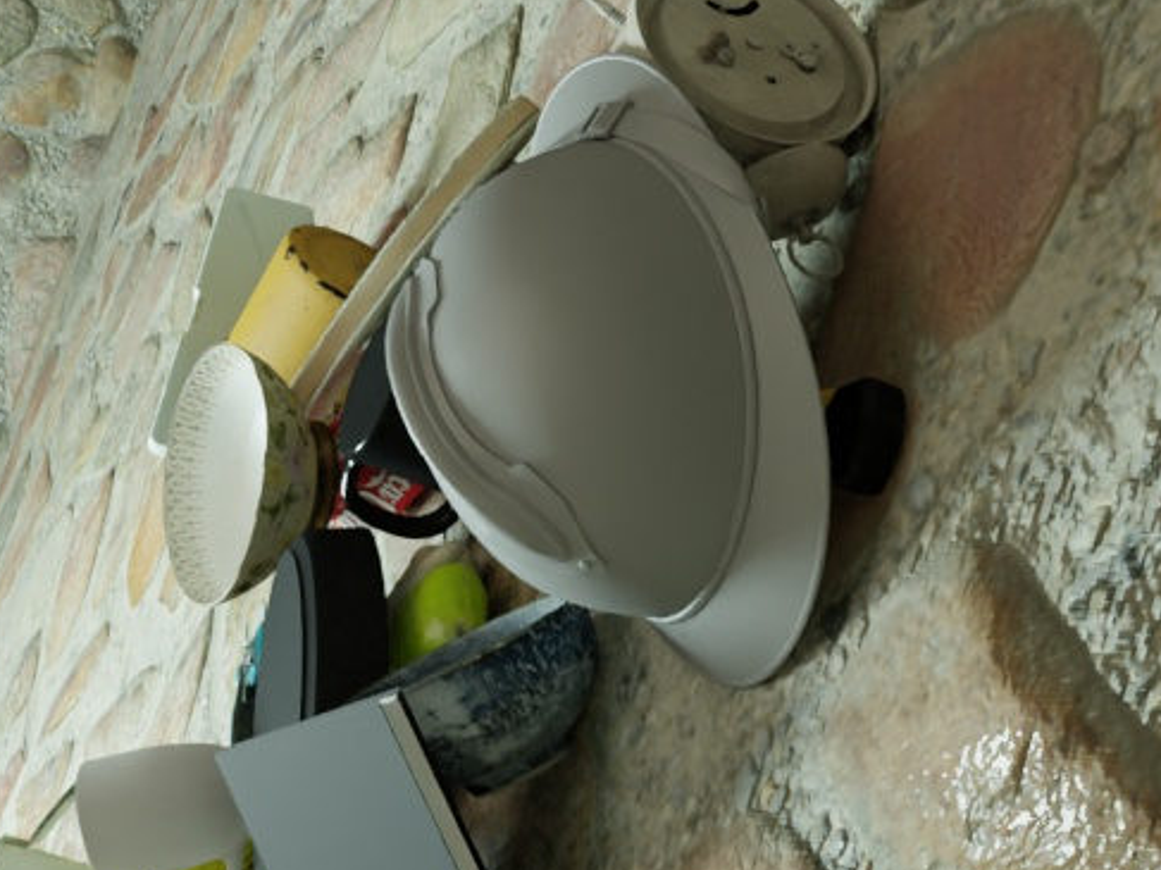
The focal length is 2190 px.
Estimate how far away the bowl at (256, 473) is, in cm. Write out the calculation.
Opposite edges: (228, 342), (240, 595)
Actual span ≈ 13.9 cm
Span in pixels = √((240 − 228)² + (595 − 342)²) = 253 px
Depth = focal length × actual span / span in pixels = 2190 × 13.9 / 253 = 120.3 cm
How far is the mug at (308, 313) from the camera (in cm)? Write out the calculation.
Opposite edges: (339, 231), (260, 361)
Actual span ≈ 9.5 cm
Span in pixels = √((339 − 260)² + (361 − 231)²) = 152 px
Depth = focal length × actual span / span in pixels = 2190 × 9.5 / 152 = 136.9 cm
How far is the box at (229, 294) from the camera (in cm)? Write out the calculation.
Opposite edges: (303, 204), (151, 441)
Actual span ≈ 18.9 cm
Span in pixels = √((303 − 151)² + (441 − 204)²) = 282 px
Depth = focal length × actual span / span in pixels = 2190 × 18.9 / 282 = 146.8 cm
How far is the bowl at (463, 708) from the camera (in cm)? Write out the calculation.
Opposite edges: (359, 701), (594, 623)
Actual span ≈ 10.4 cm
Span in pixels = √((594 − 359)² + (701 − 623)²) = 248 px
Depth = focal length × actual span / span in pixels = 2190 × 10.4 / 248 = 91.8 cm
